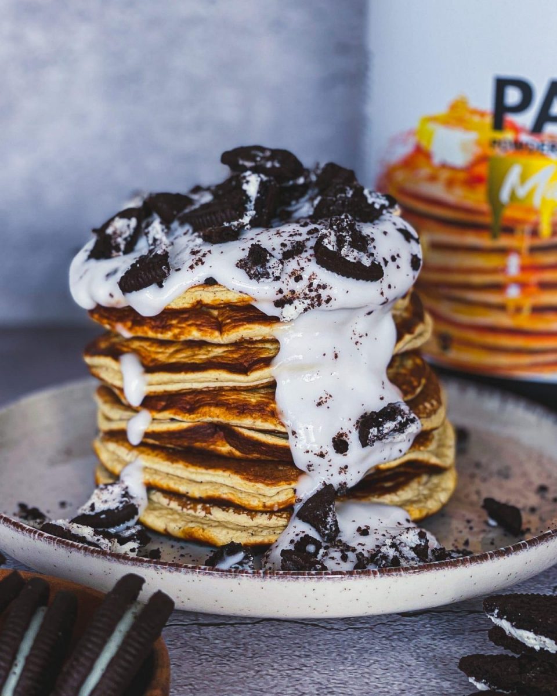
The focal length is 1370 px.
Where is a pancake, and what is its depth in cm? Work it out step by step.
Location: (271, 524)
Edges: (143, 521), (452, 490)
Size in pixels = √((452 − 143)² + (521 − 490)²) = 311 px
Real size ≈ 10.3 cm
Distance from the camera = focal length × real size / size in pixels = 1370 × 10.3 / 311 = 45.4 cm
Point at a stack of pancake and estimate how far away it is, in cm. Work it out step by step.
Location: (241, 417)
Edges: (96, 395), (452, 453)
Size in pixels = √((452 − 96)² + (453 − 395)²) = 361 px
Real size ≈ 11.9 cm
Distance from the camera = focal length × real size / size in pixels = 1370 × 11.9 / 361 = 45.2 cm
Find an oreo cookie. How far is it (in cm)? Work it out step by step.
Location: (264, 161)
Edges: (220, 155), (303, 167)
Size in pixels = √((303 − 220)² + (167 − 155)²) = 84 px
Real size ≈ 2.9 cm
Distance from the camera = focal length × real size / size in pixels = 1370 × 2.9 / 84 = 47.3 cm
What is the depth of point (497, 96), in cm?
56.0
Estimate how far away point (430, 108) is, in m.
0.58
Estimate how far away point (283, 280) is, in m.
0.43
